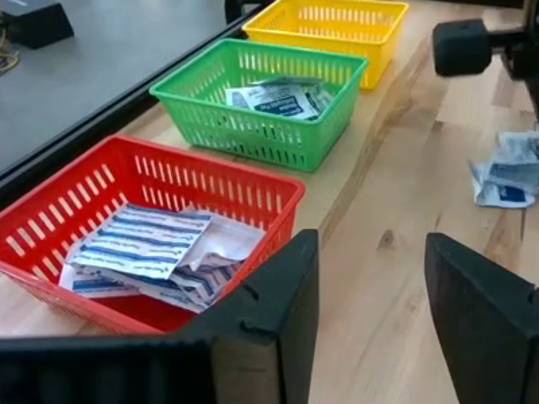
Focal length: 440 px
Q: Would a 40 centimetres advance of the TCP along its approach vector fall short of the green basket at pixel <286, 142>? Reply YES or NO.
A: NO
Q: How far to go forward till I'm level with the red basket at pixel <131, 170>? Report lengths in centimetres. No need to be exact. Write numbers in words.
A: nineteen centimetres
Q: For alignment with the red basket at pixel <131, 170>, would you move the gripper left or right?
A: left
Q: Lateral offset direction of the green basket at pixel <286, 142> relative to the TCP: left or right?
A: left
